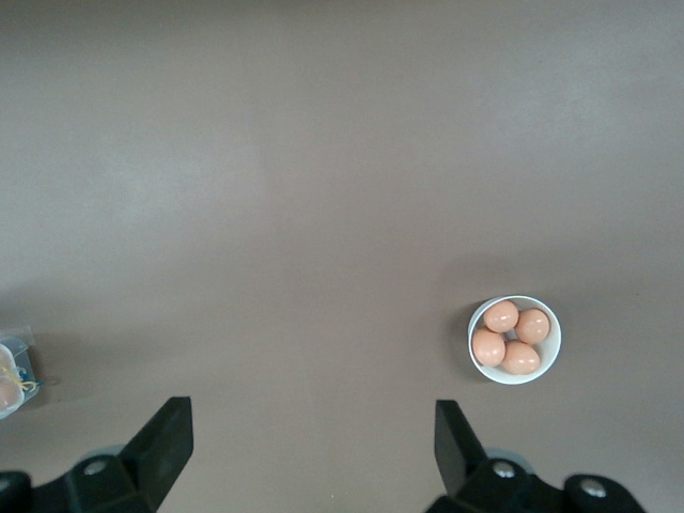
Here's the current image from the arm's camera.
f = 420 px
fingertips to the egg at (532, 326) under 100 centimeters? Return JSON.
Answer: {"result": true}
